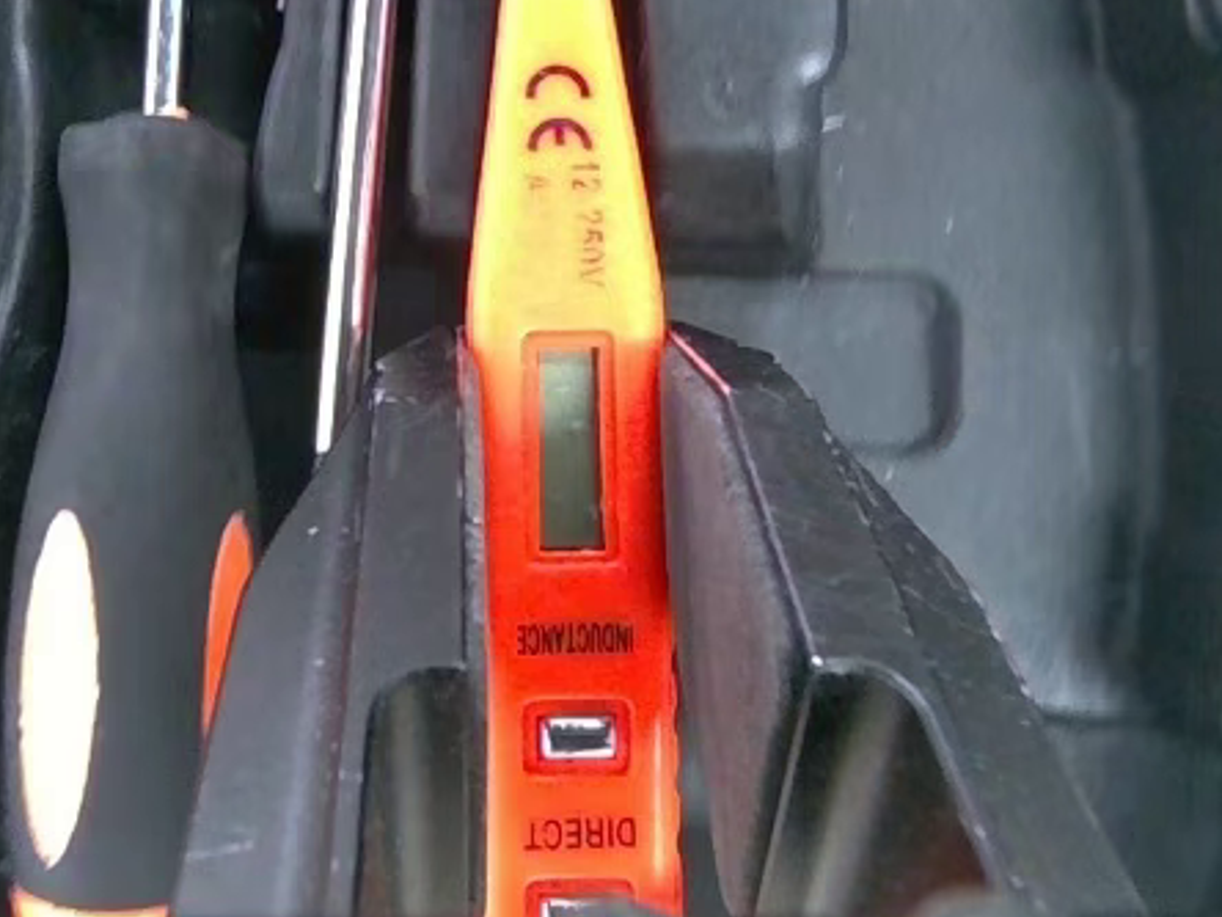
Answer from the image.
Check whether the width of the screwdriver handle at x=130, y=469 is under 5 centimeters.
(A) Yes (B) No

(A)

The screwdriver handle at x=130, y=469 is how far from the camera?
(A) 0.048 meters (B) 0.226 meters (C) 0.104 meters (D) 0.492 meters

(C)

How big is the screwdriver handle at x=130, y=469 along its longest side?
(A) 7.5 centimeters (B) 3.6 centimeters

(A)

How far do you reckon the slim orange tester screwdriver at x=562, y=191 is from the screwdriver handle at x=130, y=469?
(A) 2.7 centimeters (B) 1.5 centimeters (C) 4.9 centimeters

(C)

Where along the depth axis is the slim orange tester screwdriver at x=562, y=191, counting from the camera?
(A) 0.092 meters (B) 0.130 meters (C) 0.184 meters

(A)

